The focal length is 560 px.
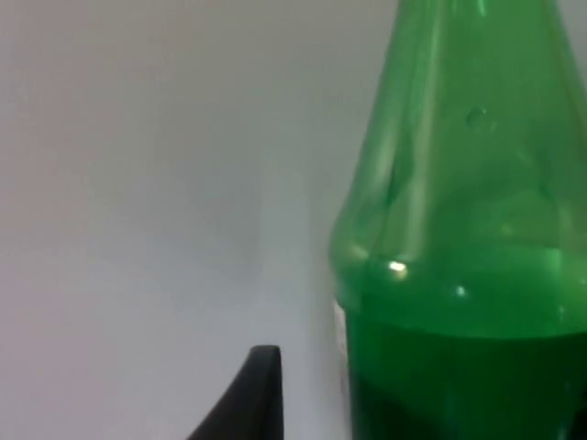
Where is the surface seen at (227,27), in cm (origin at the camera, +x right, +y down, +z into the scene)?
(-1.7, -5.0, 14.0)

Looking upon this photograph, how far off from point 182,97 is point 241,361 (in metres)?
0.074

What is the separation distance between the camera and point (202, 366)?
0.160 metres

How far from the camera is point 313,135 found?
0.473 ft

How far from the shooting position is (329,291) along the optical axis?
0.153 metres

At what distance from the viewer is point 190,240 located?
15.2 centimetres

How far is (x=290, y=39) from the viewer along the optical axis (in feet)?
0.458

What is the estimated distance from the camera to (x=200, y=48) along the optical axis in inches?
5.55

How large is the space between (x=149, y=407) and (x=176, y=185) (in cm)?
6.6

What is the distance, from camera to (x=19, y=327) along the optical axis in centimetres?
15.9

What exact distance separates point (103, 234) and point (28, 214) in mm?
20

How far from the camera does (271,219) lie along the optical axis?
0.491 feet

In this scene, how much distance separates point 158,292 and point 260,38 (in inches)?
2.87

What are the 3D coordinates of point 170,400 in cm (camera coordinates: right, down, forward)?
(-3.6, 4.9, 16.2)

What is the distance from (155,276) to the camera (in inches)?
6.08

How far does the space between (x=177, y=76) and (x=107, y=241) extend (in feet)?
0.157

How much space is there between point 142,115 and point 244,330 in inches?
2.51

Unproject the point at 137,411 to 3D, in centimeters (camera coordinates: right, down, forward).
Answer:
(-4.6, 5.2, 16.4)
